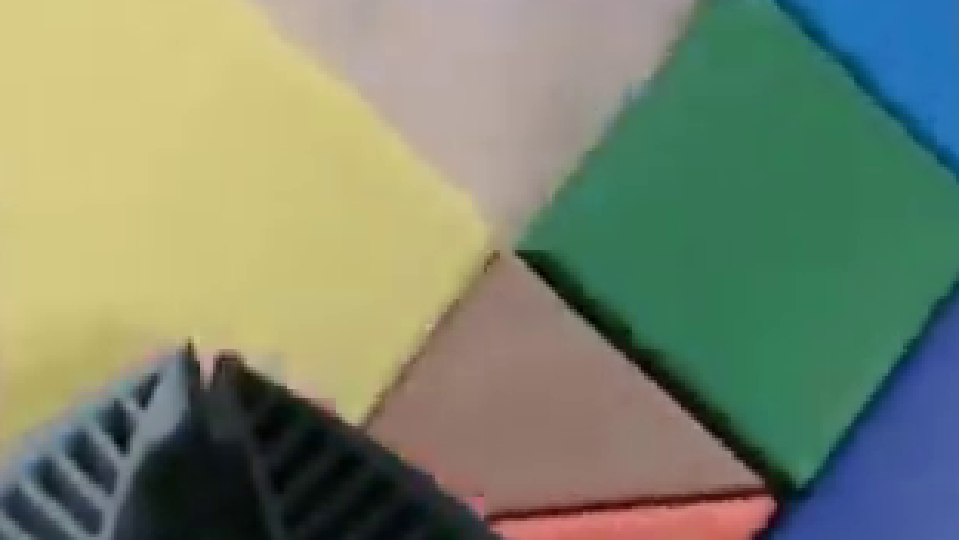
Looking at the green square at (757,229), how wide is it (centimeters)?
4 cm
